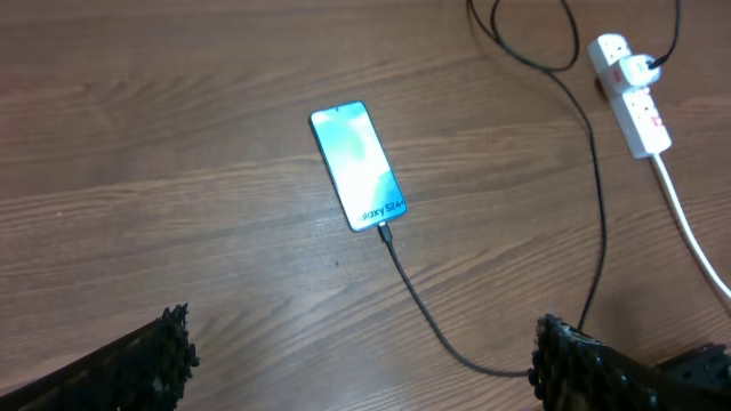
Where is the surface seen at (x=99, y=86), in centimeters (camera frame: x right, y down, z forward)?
(-30.1, -13.6, 41.5)

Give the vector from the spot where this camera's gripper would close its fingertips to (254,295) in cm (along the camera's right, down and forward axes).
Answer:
(-12.1, 6.3, 30.6)

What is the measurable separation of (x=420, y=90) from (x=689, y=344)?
52.4 centimetres

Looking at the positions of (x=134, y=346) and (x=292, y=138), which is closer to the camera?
(x=134, y=346)

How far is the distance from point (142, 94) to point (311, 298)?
30.5 centimetres

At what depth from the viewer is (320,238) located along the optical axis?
433mm

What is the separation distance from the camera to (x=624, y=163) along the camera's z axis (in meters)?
0.574

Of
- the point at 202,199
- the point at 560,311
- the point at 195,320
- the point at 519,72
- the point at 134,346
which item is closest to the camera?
the point at 134,346

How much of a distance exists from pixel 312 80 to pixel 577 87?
0.422 meters

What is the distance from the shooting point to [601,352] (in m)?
0.076

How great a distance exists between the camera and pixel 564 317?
0.484 m

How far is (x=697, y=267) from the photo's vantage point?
1.834 feet

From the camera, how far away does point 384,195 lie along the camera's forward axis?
45.6 centimetres

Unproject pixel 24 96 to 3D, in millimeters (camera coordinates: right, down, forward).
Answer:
(-366, -118, 394)

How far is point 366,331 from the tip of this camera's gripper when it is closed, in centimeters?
34.3

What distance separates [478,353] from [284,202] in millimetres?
293

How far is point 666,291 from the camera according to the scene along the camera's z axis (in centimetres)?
53.5

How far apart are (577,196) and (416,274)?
279 millimetres

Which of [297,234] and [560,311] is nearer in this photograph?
[297,234]

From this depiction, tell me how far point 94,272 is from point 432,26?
1.740 ft

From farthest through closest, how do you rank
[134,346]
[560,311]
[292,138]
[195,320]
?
1. [560,311]
2. [292,138]
3. [195,320]
4. [134,346]

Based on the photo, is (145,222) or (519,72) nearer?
(145,222)

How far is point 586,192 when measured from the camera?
543mm

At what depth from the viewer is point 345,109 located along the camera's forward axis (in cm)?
47.1

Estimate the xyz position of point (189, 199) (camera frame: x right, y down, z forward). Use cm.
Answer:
(-19.6, -0.8, 40.9)

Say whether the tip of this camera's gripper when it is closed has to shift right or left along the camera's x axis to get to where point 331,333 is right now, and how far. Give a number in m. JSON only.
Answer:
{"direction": "left", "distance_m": 0.037}

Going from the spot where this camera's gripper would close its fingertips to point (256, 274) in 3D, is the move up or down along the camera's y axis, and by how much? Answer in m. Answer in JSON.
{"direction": "down", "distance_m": 0.041}
